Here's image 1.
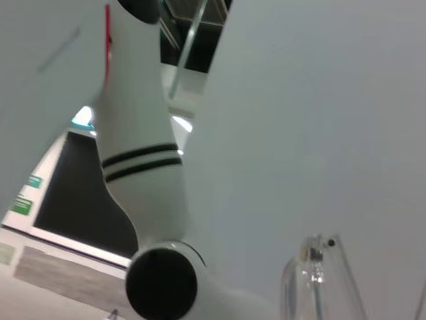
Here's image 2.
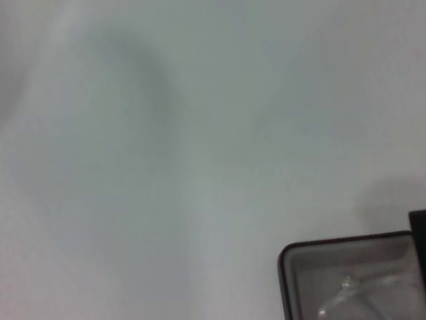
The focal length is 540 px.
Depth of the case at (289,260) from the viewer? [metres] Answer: 0.248
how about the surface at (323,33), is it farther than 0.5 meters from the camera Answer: no
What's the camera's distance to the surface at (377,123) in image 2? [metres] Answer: 0.280
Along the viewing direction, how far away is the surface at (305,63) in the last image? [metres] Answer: 0.291
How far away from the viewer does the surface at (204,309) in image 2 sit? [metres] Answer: 0.257
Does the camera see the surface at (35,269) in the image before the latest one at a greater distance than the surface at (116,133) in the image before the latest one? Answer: yes
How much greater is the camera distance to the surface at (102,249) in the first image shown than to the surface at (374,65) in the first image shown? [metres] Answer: 3.541
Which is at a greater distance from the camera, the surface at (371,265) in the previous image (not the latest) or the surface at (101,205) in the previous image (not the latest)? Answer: surface at (101,205) in the previous image (not the latest)
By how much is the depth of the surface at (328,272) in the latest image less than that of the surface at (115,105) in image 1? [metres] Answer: 0.199
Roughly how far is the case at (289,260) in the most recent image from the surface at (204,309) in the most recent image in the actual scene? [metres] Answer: 0.047
